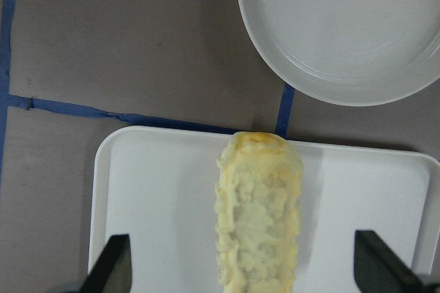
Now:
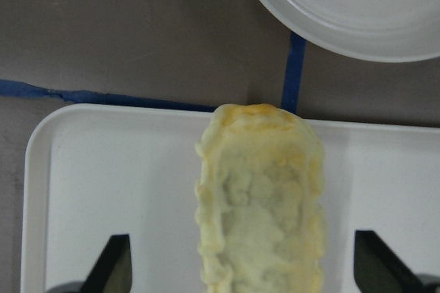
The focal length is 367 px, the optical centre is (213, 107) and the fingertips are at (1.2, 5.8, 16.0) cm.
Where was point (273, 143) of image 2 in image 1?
[269, 162]
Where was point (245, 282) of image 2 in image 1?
[247, 250]
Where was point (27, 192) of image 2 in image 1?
[95, 187]
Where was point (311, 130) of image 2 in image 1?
[295, 152]
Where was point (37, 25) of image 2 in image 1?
[101, 66]
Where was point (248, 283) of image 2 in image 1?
[249, 251]
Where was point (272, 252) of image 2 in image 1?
[265, 232]
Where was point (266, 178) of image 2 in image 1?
[264, 185]
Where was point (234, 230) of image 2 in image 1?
[241, 218]
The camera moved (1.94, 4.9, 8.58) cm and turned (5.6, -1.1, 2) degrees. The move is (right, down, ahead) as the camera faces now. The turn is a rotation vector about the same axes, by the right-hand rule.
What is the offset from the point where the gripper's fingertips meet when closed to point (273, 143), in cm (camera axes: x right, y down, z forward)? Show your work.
In image 1: (269, 162)
Lens distortion: small
Without the rotation = (269, 162) rotated by (-5.6, 1.1, -2) degrees = (280, 197)
Shift in y = 197 − 143 = 54 px
Pixels from centre = 197 − 107 = 90 px
Depth = (focal length × move down − pixels from centre × move ahead) ÷ shift = (367 × 4.9 − 90 × 8.58) ÷ 54 = (1798.3 − 772.2) ÷ 54 = 1026.1 ÷ 54 = 19.0 cm
Right of the camera = (x − centre x) × depth ÷ focal length = (273 − 213) × 19.0 ÷ 367 = 3.1 cm
Down from the camera = (y − centre y) × depth ÷ focal length = (143 − 107) × 19.0 ÷ 367 = 1.9 cm
From the fingertips = (right, down, depth) − fingertips = (3.1, 1.9, 19.0) − (1.2, 5.8, 16.0) = (1.9, -3.9, 3.0) cm
Between the fingers? no
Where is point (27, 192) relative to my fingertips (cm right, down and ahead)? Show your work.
In image 1: (95, 187)
Lens distortion: small
Without the rotation = (95, 187) rotated by (-5.6, 1.1, -2) degrees = (103, 229)
Shift in x = 103 − 27 = 76 px
Pixels from centre = 103 − 213 = -110 px
Depth = (focal length × move right − pixels from centre × move ahead) ÷ shift = (367 × 1.94 − (-110) × 8.58) ÷ 76 = (711.98 − (-943.8)) ÷ 76 = 1655.78 ÷ 76 = 21.8 cm
Right of the camera = (x − centre x) × depth ÷ focal length = (27 − 213) × 21.8 ÷ 367 = -11.0 cm
Down from the camera = (y − centre y) × depth ÷ focal length = (192 − 107) × 21.8 ÷ 367 = 5.0 cm
From the fingertips = (right, down, depth) − fingertips = (-11.0, 5.0, 21.8) − (1.2, 5.8, 16.0) = (-12.2, -0.8, 5.8) cm
Between the fingers? no
